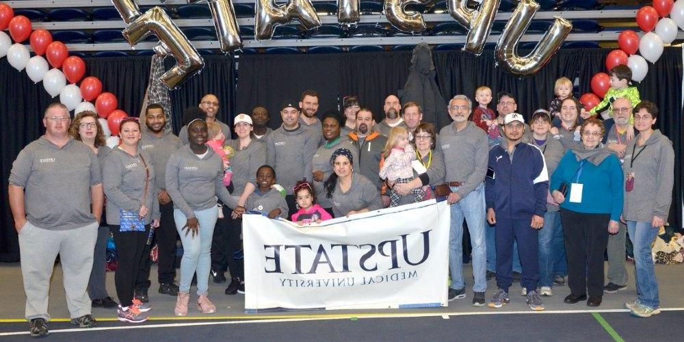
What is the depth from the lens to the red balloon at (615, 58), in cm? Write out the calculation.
Opposite edges: (604, 63), (628, 55)
Real size parallel to the image plane ≈ 28.8 cm
Size in pixels = √((628 − 604)² + (63 − 55)²) = 25 px
Focal length ≈ 660 px
Depth = focal length × real size / size in pixels = 660 × 28.8 / 25 = 760.3 cm
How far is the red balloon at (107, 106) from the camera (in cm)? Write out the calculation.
Opposite edges: (105, 91), (105, 117)
Real size parallel to the image plane ≈ 29.9 cm
Size in pixels = 117 − 91 = 26 px
Depth = focal length × real size / size in pixels = 660 × 29.9 / 26 = 759.0 cm
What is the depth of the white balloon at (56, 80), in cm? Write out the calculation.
Opposite edges: (54, 68), (54, 96)
Real size parallel to the image plane ≈ 33.2 cm
Size in pixels = 96 − 68 = 28 px
Depth = focal length × real size / size in pixels = 660 × 33.2 / 28 = 782.6 cm
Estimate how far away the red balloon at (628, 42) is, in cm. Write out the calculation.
Opposite edges: (628, 30), (629, 55)
Real size parallel to the image plane ≈ 28.7 cm
Size in pixels = √((629 − 628)² + (55 − 30)²) = 25 px
Depth = focal length × real size / size in pixels = 660 × 28.7 / 25 = 757.7 cm
